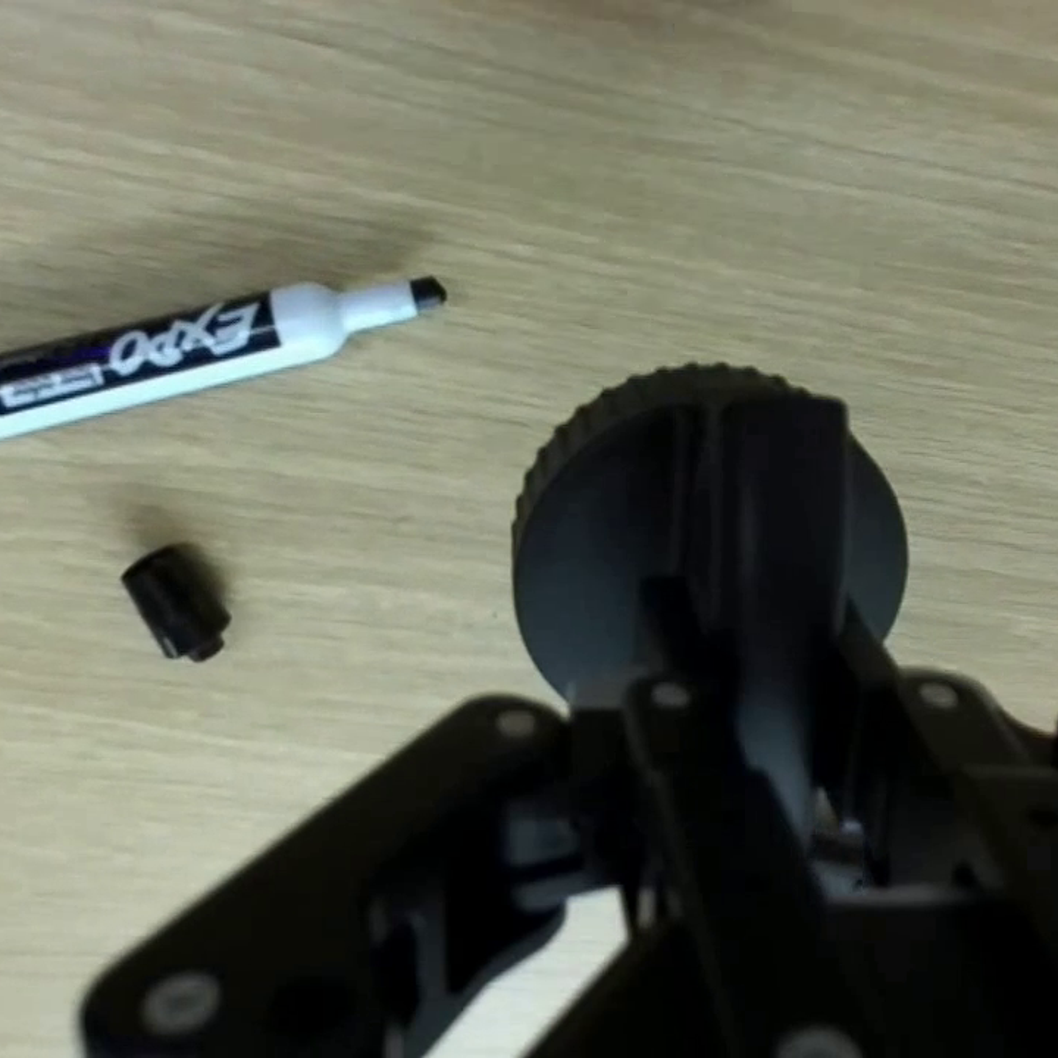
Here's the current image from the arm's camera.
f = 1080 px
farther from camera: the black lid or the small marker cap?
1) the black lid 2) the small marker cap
2

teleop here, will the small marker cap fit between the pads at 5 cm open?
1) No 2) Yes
2

